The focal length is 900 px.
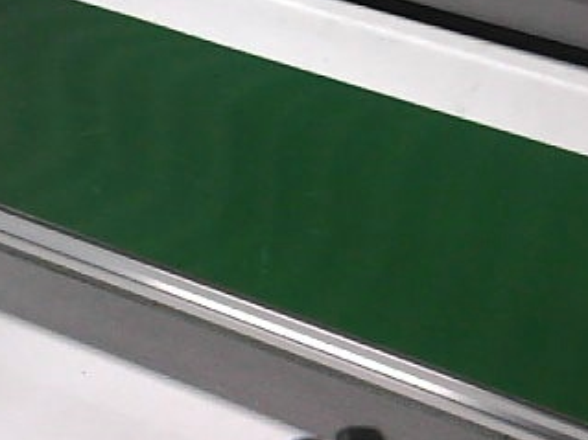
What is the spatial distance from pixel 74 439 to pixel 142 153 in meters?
0.122

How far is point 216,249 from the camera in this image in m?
0.349

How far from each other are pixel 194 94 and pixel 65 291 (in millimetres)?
105

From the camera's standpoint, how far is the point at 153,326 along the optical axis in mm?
387

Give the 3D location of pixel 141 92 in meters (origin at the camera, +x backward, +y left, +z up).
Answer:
(-0.412, 0.068, 0.057)

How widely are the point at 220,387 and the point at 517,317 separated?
0.134 metres

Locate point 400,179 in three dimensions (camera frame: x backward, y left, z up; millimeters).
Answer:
(-375, -45, 17)

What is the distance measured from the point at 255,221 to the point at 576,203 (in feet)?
0.429

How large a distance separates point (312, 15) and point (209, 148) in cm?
21.2

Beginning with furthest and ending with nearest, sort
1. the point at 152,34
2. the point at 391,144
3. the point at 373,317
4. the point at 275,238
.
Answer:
1. the point at 152,34
2. the point at 391,144
3. the point at 275,238
4. the point at 373,317

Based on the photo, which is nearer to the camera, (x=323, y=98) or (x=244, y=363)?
(x=244, y=363)

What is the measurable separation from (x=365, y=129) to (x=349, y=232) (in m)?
0.061

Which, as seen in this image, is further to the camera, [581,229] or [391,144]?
[391,144]

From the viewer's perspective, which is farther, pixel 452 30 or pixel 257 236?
pixel 452 30

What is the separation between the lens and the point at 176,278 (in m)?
0.343

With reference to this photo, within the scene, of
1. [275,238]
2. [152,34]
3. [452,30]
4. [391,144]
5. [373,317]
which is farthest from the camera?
[452,30]

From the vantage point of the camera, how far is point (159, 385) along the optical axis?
0.395 meters

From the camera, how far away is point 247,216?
36.1cm

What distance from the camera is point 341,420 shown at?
14.24 inches

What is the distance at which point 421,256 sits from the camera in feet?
1.135

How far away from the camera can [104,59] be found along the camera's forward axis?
42.9cm

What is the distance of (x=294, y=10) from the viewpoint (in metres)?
0.574

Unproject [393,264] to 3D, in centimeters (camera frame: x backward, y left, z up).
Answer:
(-34.3, -3.8, -1.7)
